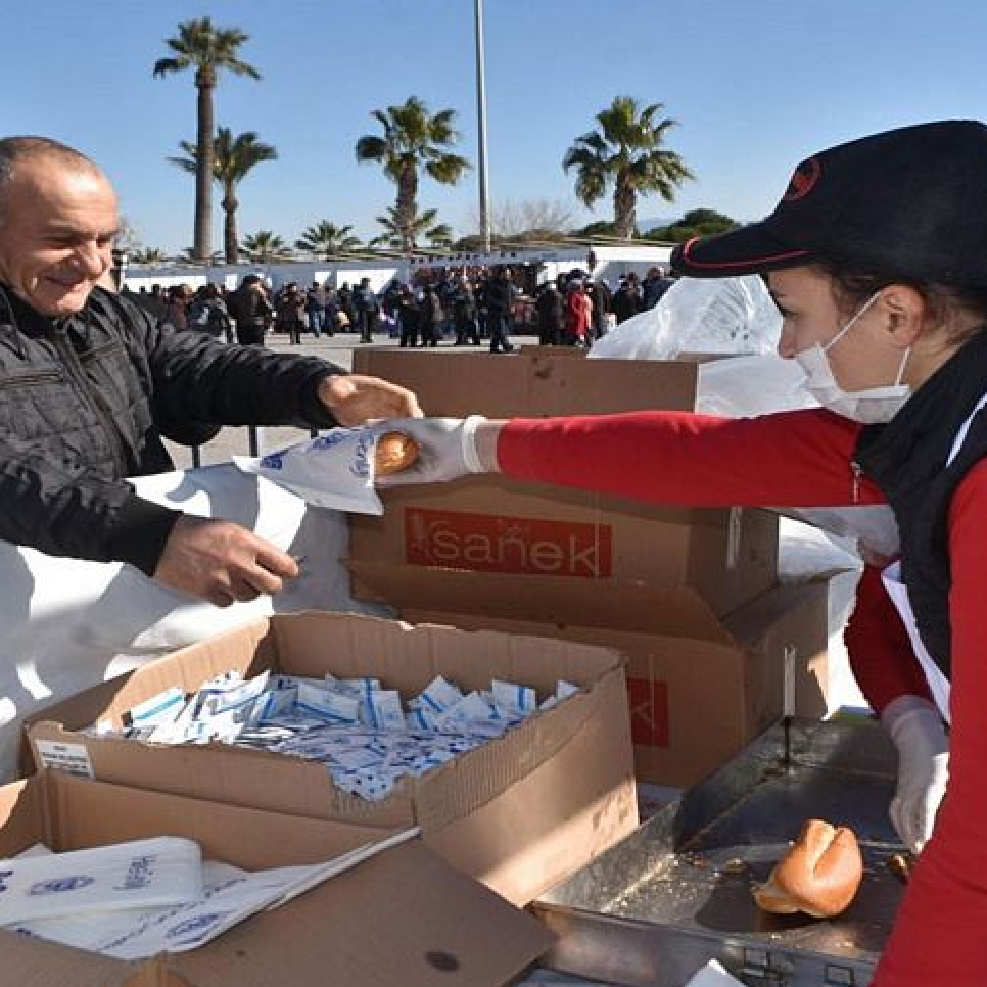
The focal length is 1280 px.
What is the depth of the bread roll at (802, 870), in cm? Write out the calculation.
Edge pixels: (756, 887), (860, 887)
True size ≈ 16.1 cm
Size in pixels = 860 - 756 = 104 px
Distance = focal length · true size / size in pixels = 1280 · 16.1 / 104 = 198.2 cm
